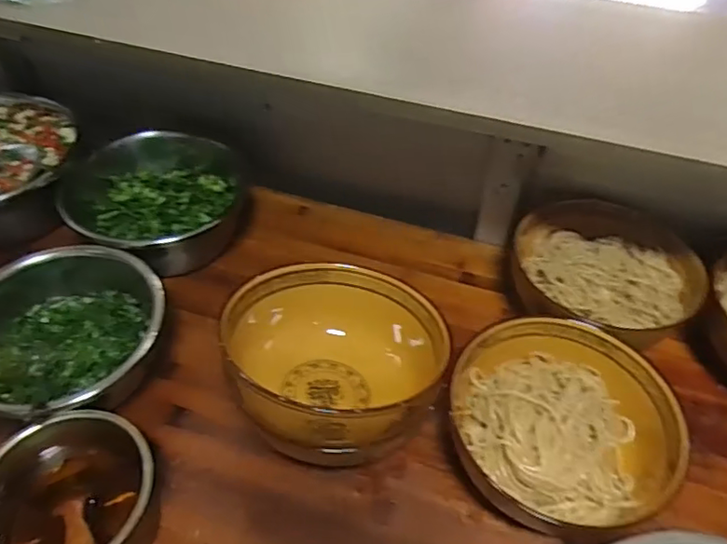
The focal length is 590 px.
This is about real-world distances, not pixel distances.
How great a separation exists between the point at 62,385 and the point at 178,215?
0.25 meters

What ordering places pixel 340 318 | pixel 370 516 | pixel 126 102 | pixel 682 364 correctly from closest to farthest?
1. pixel 370 516
2. pixel 340 318
3. pixel 682 364
4. pixel 126 102

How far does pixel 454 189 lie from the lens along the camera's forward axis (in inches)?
30.01

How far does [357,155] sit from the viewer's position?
0.79 metres

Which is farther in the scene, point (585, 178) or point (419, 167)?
point (419, 167)

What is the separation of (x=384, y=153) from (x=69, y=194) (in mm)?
392

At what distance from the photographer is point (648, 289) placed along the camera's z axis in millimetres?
628

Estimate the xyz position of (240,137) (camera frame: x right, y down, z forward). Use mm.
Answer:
(-162, -178, 783)

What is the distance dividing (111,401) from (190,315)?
144mm

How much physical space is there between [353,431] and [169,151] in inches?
17.45

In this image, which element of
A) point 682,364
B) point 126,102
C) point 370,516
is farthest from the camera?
point 126,102

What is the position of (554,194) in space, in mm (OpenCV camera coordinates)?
(227, -93, 705)

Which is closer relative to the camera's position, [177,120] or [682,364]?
[682,364]

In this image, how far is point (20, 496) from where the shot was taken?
48.2 centimetres

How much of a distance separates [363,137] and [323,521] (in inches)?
18.54

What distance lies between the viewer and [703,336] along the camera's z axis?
635mm

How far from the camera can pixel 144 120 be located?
2.452 feet

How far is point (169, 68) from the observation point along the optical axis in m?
0.73

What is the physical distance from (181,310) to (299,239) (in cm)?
18.6

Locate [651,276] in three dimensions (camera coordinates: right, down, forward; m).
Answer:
(0.313, 0.005, 0.641)

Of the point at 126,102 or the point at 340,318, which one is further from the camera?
the point at 126,102

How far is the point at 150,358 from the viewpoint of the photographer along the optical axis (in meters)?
0.63

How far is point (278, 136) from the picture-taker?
0.79 meters
